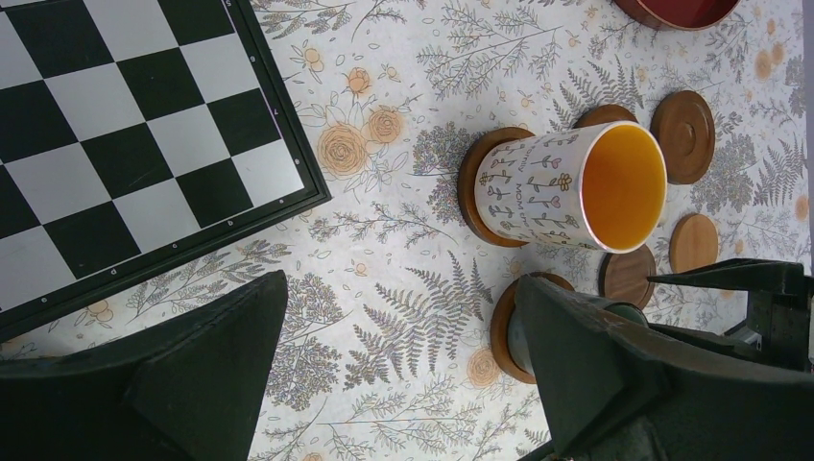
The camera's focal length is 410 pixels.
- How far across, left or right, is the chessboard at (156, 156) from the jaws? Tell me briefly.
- 150 mm to the left or so.
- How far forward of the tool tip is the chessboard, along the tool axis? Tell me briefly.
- About 113 mm, forward only.
